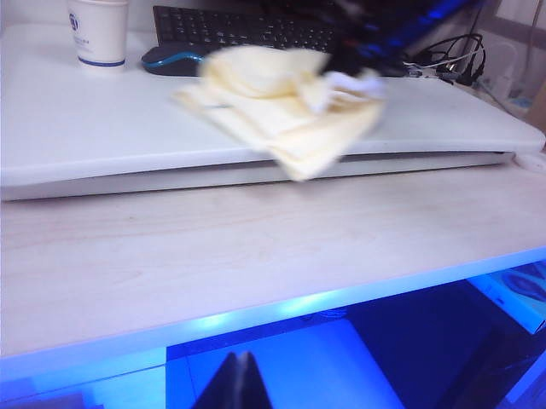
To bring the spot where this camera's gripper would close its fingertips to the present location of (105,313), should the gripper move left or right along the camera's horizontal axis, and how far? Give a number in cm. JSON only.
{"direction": "left", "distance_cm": 11.1}

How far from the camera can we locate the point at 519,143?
0.551 m

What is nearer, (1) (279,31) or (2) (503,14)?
(1) (279,31)

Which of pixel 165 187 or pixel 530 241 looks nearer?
pixel 165 187

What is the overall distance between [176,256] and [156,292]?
40 millimetres

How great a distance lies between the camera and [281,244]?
358mm

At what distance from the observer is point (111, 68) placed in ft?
1.533

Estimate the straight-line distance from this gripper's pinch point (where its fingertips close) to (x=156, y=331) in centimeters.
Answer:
19.4

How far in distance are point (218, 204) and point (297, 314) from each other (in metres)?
0.139

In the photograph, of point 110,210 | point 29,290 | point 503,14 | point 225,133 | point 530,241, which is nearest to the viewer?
point 29,290

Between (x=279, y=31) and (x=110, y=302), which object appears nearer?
(x=110, y=302)

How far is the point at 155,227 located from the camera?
0.347 meters

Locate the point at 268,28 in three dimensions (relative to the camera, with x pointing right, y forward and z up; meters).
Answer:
(-0.020, 0.635, 0.289)

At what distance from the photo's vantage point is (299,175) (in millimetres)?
399

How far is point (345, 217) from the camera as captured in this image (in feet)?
1.358

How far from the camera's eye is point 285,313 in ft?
1.018

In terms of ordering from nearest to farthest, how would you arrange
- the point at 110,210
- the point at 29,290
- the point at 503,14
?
the point at 29,290
the point at 110,210
the point at 503,14

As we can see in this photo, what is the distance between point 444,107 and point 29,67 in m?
0.563

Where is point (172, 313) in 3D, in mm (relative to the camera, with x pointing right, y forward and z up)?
(-77, 277, -77)

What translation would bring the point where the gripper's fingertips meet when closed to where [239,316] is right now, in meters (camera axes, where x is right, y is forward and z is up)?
(-0.022, 0.197, -0.046)

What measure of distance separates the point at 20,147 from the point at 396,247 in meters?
0.347

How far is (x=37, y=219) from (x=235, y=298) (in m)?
0.184

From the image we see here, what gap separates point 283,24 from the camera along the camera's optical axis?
25.76 inches

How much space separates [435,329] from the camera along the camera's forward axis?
78.8 cm

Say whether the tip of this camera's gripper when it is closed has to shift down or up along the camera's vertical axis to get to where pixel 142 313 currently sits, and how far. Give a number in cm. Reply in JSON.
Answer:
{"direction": "down", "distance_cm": 3.8}

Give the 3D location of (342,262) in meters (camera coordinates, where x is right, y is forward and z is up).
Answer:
(0.057, 0.355, -0.052)

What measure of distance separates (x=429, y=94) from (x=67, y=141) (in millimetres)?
550
